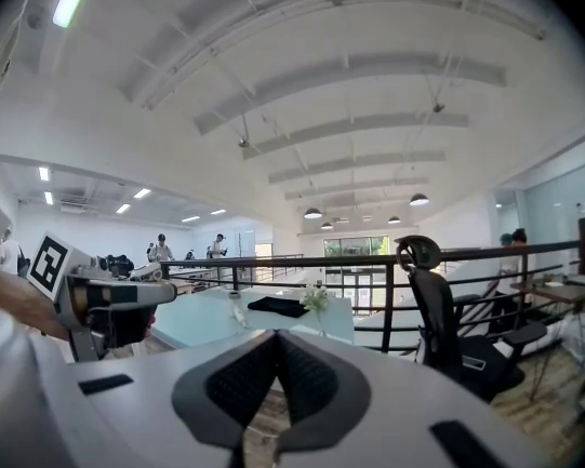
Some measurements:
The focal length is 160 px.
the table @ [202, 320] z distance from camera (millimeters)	640
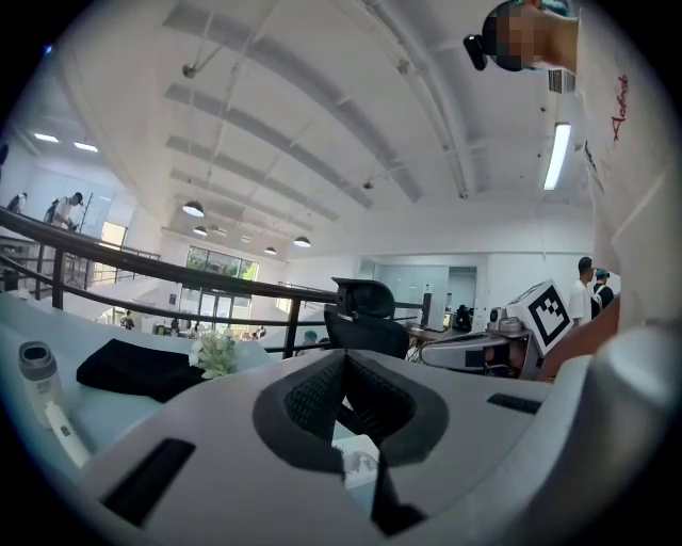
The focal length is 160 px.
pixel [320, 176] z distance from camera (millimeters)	3487
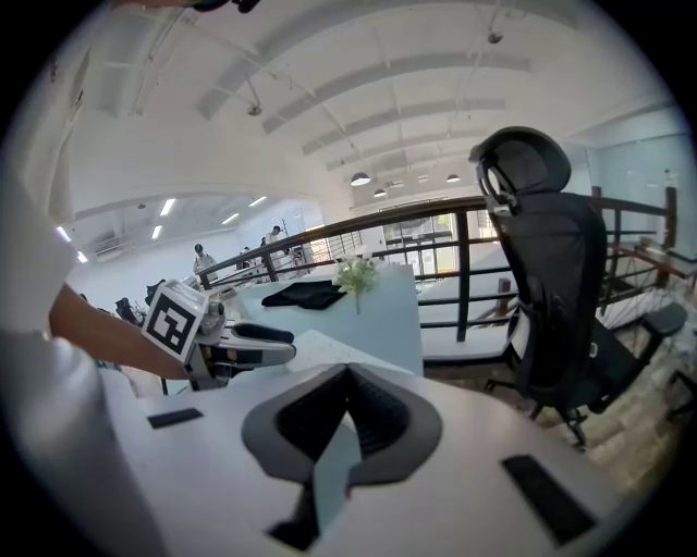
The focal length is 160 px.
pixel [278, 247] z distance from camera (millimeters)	1205
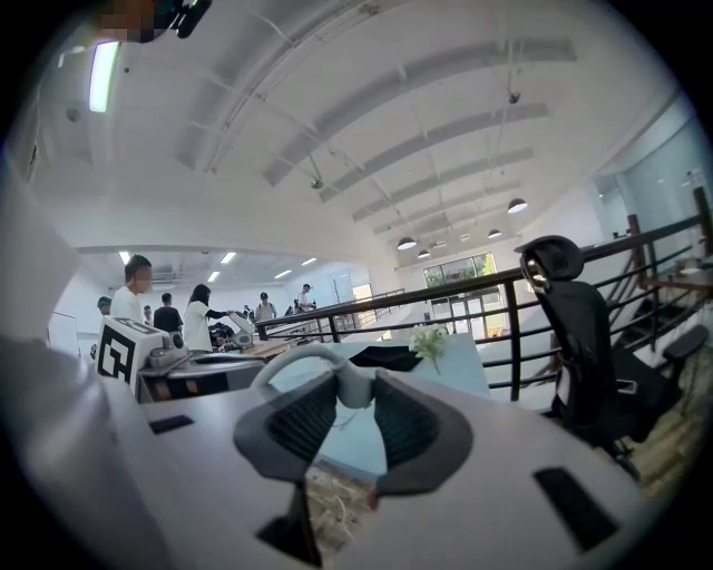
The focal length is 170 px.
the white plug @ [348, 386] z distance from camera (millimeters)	96
